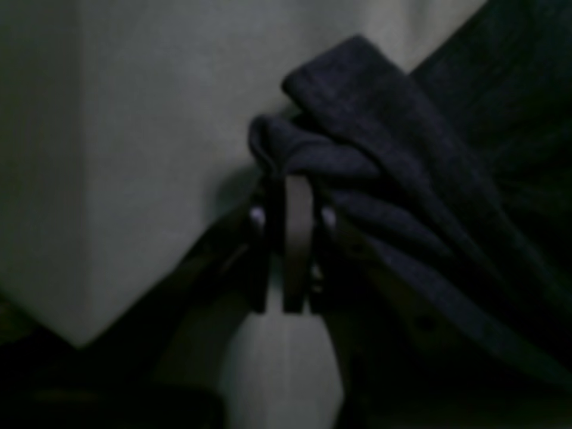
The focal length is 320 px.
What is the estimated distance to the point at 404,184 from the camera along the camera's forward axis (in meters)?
0.147

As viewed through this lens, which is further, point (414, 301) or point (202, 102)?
point (202, 102)

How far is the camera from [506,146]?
0.497 ft

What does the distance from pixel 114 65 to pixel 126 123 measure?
0.031 metres

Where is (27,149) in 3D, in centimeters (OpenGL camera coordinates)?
(-13.3, 3.3, -16.4)

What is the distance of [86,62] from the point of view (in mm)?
167

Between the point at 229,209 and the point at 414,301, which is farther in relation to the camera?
the point at 229,209

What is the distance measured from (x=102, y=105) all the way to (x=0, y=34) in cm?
7.0

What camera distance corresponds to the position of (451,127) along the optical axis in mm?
151

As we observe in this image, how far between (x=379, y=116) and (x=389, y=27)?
0.176ft

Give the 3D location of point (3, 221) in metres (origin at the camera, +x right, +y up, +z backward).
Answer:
(-0.144, -0.003, -0.162)

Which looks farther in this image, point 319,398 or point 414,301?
point 319,398

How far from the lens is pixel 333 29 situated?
16.6cm

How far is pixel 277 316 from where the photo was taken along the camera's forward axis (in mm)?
158

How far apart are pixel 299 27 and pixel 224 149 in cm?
7.3

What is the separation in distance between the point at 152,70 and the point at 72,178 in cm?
6.9

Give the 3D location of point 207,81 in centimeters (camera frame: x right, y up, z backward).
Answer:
(-4.0, 6.8, -16.5)

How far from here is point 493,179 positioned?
149 mm

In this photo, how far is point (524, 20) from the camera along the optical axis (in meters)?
0.159

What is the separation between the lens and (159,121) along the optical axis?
164 mm

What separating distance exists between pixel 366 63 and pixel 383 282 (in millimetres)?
112
